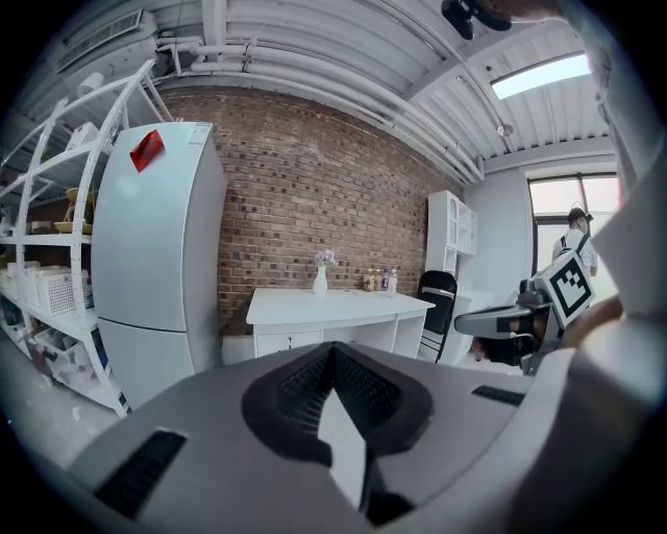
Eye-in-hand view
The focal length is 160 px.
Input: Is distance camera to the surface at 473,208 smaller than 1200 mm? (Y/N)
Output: N
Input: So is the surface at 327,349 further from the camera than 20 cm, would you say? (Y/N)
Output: N
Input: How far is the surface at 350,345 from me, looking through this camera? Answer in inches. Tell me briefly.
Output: The surface at 350,345 sits 3.9 in from the camera.
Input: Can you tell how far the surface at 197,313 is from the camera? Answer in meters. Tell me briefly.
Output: The surface at 197,313 appears at a camera distance of 0.596 m.
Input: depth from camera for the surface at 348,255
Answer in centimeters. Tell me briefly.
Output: Relative to the camera, the surface at 348,255 sits at a depth of 140.2 cm.
